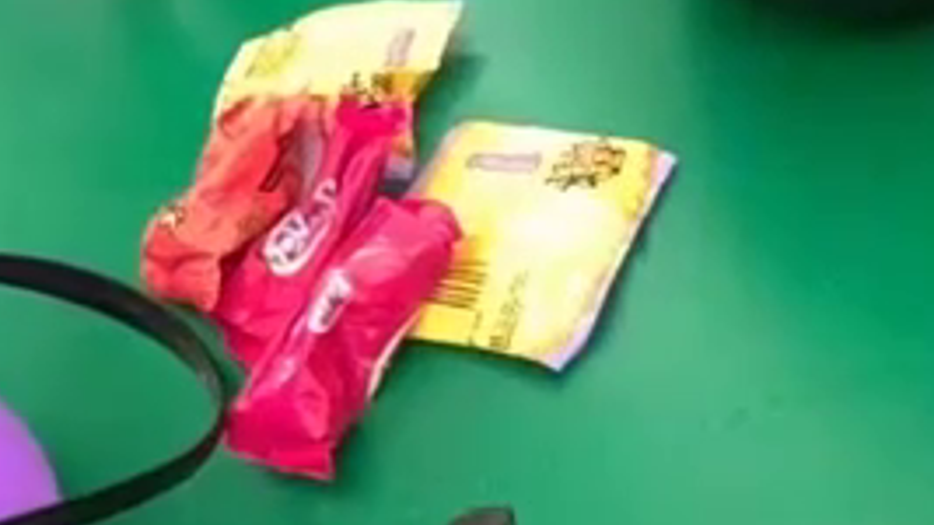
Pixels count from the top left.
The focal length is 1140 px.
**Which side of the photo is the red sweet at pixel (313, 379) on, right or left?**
Left

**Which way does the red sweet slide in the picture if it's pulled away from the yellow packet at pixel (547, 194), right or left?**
Left

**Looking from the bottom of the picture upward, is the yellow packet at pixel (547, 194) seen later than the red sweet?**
Yes

